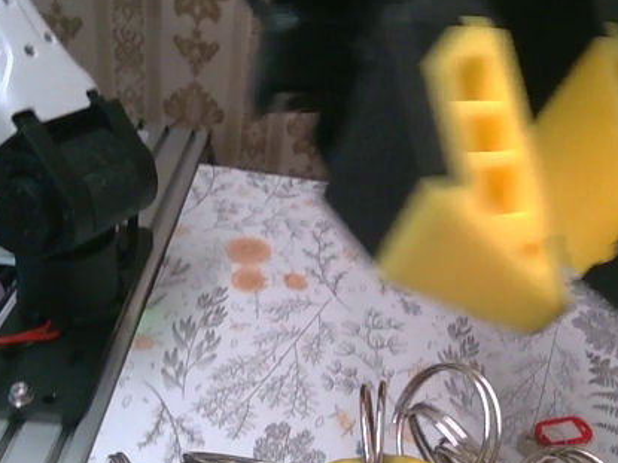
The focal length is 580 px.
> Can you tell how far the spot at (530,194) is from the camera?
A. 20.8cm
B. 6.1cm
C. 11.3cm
C
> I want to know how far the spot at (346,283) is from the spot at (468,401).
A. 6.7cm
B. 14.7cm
B
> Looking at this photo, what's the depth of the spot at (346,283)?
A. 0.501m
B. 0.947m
A
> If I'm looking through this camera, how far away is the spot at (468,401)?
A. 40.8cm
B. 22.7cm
A
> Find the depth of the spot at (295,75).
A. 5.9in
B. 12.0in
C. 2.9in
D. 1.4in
A
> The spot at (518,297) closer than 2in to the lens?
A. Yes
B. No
B
